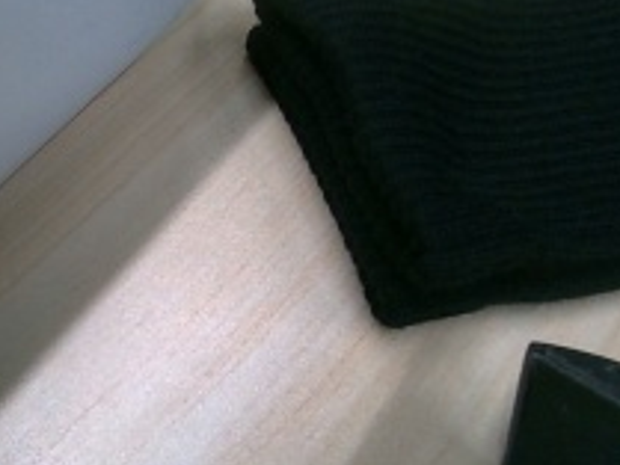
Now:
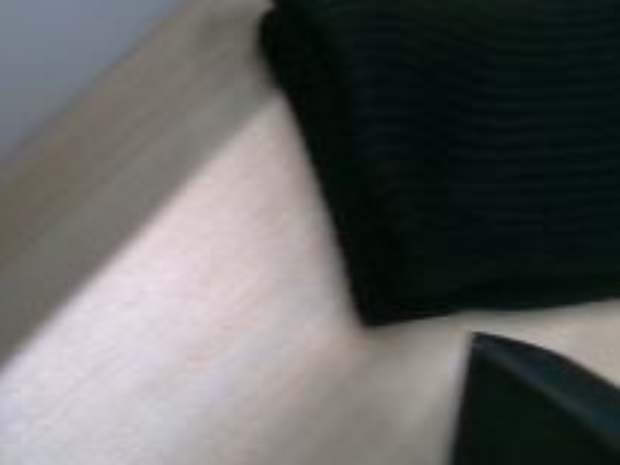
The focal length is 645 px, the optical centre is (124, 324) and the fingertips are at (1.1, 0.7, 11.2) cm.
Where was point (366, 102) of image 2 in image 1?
[365, 97]
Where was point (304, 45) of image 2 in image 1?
[295, 52]
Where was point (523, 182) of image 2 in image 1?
[537, 167]
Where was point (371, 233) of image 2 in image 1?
[383, 230]
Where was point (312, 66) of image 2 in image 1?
[305, 72]
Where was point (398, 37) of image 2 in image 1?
[393, 35]
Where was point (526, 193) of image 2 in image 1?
[541, 179]
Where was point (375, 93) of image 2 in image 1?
[373, 88]
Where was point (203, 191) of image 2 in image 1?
[204, 205]
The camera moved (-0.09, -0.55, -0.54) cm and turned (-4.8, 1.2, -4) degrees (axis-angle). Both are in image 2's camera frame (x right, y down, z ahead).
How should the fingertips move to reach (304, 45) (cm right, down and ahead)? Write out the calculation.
Same point in image 1: (295, 52)
Lens distortion: small
Without the rotation = (295, 52) rotated by (4.8, -1.2, 4) degrees = (308, 1)
Shift in y = 1 - 45 = -44 px
Pixels from centre = 1 - 324 = -323 px
Depth = (focal length * move down - pixels from centre * move ahead) / shift = (645 * (-0.55) - (-323) * (-0.54)) / (-44) = (-354.75 - 174.42) / (-44) = -529.17 / (-44) = 12.0 cm
Right of the camera = (x - centre x) * depth / focal length = (304 - 124) * 12.0 / 645 = 3.3 cm
Down from the camera = (y - centre y) * depth / focal length = (45 - 324) * 12.0 / 645 = -5.2 cm
Offset = (right, down, depth) - fingertips = (3.3, -5.2, 12.0) - (1.1, 0.7, 11.2) = (2.2, -5.9, 0.8) cm
Between the fingers? no
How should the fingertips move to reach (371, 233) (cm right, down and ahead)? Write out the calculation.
Same point in image 1: (383, 230)
Lens distortion: small
Without the rotation = (383, 230) rotated by (4.8, -1.2, 4) degrees = (379, 193)
Shift in y = 193 - 233 = -40 px
Pixels from centre = 193 - 324 = -131 px
Depth = (focal length * move down - pixels from centre * move ahead) / shift = (645 * (-0.55) - (-131) * (-0.54)) / (-40) = (-354.75 - 70.74) / (-40) = -425.49 / (-40) = 10.6 cm
Right of the camera = (x - centre x) * depth / focal length = (371 - 124) * 10.6 / 645 = 4.1 cm
Down from the camera = (y - centre y) * depth / focal length = (233 - 324) * 10.6 / 645 = -1.5 cm
Offset = (right, down, depth) - fingertips = (4.1, -1.5, 10.6) - (1.1, 0.7, 11.2) = (3.0, -2.2, -0.6) cm
Between the fingers? no
